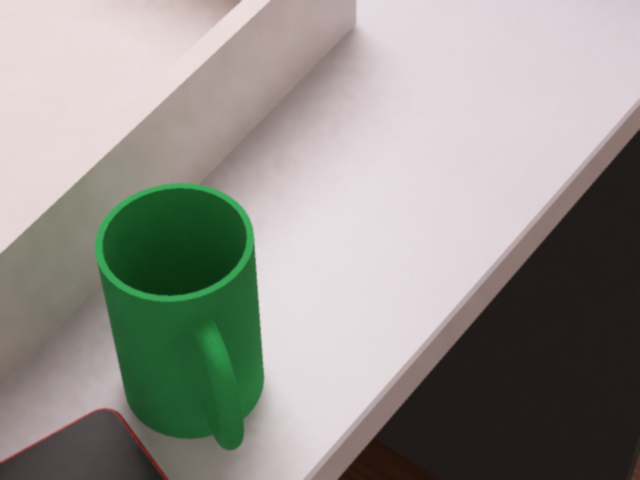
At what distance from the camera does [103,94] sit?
2.460ft

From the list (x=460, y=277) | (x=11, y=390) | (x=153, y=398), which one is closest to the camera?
(x=153, y=398)

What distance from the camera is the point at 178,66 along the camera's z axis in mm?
655

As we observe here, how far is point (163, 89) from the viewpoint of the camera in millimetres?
644

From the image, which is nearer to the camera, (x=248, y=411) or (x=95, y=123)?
(x=248, y=411)

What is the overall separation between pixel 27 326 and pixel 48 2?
26.9 centimetres

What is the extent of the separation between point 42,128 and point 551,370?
0.684 m

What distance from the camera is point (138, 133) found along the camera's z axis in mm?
631

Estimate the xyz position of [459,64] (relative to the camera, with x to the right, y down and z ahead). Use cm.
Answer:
(8.2, -10.3, 76.8)

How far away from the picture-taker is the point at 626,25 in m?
0.791

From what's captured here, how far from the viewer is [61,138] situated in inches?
28.57

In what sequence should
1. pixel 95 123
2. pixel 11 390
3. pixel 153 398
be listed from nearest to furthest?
pixel 153 398, pixel 11 390, pixel 95 123

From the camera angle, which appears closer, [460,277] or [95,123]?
[460,277]

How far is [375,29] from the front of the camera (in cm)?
79.1

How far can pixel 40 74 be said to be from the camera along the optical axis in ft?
2.500

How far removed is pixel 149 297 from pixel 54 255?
0.343ft

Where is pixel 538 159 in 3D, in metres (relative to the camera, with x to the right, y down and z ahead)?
(0.119, -0.044, 0.715)

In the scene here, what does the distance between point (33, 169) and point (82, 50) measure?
0.101 metres

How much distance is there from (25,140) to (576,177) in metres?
0.304

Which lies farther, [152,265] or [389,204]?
[389,204]

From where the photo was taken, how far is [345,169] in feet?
2.334

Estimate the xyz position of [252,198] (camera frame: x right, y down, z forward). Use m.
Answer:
(-0.036, -0.022, 0.698)

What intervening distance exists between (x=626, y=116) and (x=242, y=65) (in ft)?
0.723
